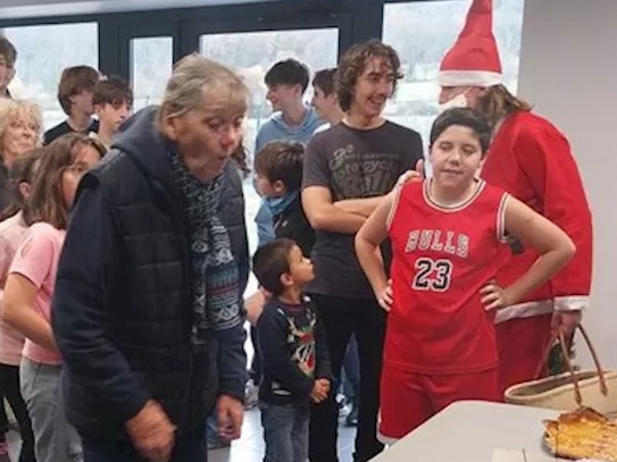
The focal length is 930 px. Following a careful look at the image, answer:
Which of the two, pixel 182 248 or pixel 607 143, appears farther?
pixel 607 143

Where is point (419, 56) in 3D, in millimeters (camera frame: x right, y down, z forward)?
(576, -934, 5206)

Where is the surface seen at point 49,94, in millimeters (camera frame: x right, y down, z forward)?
(-1749, -929, 6140)

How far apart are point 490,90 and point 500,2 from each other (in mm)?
2205

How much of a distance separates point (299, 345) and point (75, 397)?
1.31 m

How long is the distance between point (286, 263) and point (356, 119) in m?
0.53

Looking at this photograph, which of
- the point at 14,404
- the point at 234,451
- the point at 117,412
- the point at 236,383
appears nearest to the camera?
the point at 117,412

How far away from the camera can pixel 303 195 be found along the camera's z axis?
3.06m

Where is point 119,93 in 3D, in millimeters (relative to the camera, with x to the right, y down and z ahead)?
(-755, -552, 3676)

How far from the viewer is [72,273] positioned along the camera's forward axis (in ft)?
5.33

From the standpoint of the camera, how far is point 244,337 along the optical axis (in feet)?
6.94

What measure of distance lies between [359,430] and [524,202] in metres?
0.92

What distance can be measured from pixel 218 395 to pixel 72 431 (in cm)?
54

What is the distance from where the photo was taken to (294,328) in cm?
292

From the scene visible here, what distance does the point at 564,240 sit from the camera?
8.12ft

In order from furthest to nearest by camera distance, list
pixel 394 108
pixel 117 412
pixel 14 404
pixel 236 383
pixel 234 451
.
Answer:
1. pixel 394 108
2. pixel 234 451
3. pixel 14 404
4. pixel 236 383
5. pixel 117 412

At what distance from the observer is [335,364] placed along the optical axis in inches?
125

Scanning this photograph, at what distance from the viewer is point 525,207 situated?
2.42 metres

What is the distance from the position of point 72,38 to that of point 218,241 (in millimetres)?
4656

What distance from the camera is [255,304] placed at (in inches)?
116

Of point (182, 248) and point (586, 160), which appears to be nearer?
point (182, 248)

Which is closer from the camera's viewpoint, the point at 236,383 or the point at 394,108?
the point at 236,383

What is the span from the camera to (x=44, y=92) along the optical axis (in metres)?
6.16
